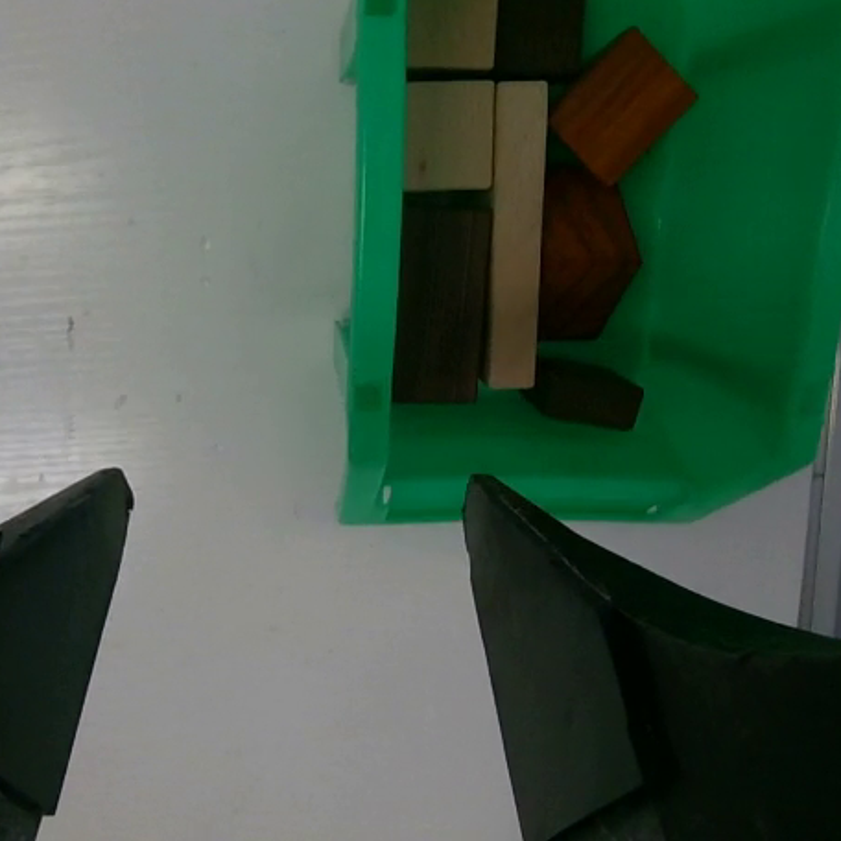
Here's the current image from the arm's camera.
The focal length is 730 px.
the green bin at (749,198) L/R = right
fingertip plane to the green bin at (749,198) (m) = 0.093
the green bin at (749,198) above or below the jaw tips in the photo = above
